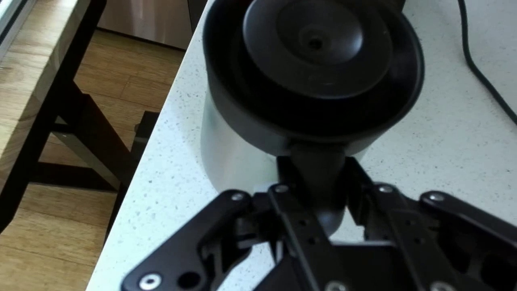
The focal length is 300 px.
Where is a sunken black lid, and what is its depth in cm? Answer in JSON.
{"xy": [315, 61], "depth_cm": 14.8}
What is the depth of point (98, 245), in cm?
109.1
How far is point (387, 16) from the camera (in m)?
0.170
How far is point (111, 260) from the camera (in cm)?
26.8
